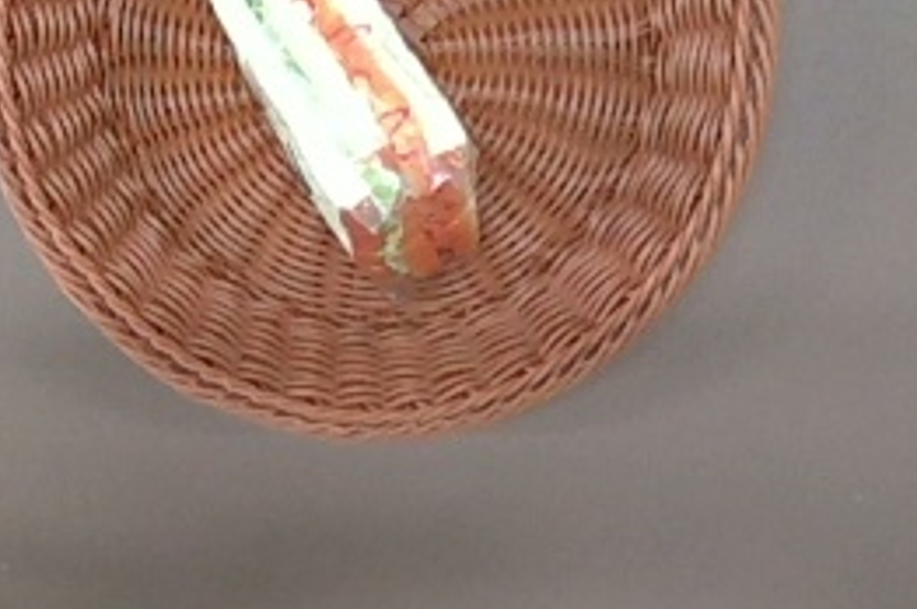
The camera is 568 mm above the table.
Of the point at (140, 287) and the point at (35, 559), the point at (140, 287) is higher.
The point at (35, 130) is 46 mm above the table.
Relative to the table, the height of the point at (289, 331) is 22 mm.
